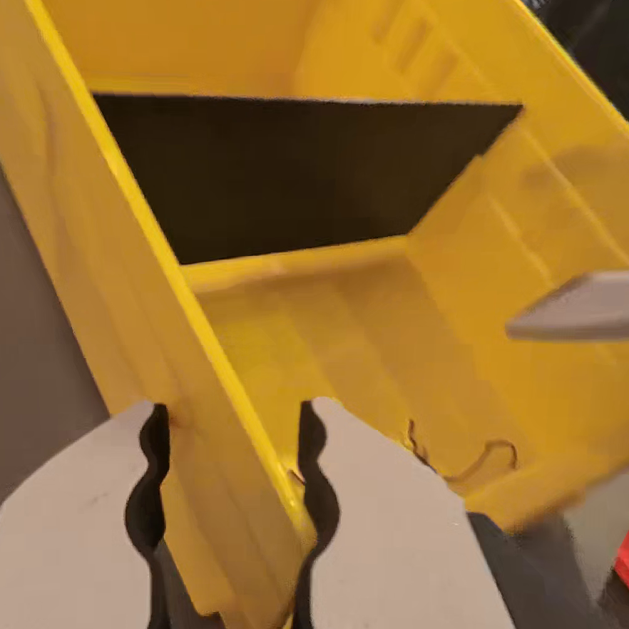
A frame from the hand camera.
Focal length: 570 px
- camera depth of the black divider @ 289,167: 22.8 cm
- the point at 247,284 camera range: 26.2 cm
- 3D dist the point at 558,4 to the black divider @ 289,167: 161.5 cm
- the point at 587,488 range from camera: 20.5 cm
